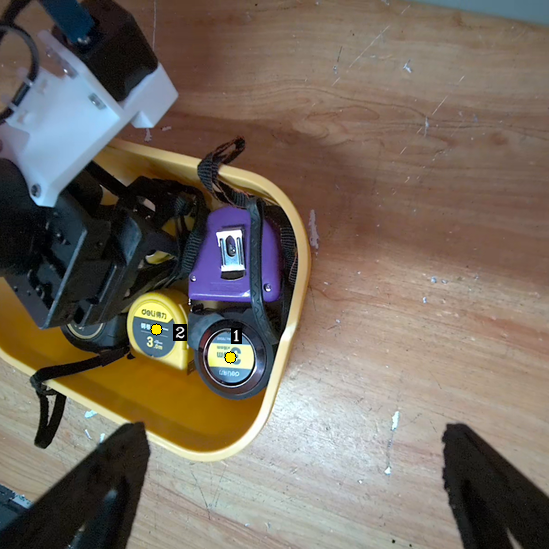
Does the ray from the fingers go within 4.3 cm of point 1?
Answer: No
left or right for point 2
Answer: Point 2 is positioned to the gripper's left.
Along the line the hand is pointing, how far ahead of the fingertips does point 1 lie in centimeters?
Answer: The approach-axis offset between the TCP and point 1 is 9 cm.
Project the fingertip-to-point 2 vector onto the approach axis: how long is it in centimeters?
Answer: In the pointing direction, the distance still to close between the jaws and point 2 is 12 cm.
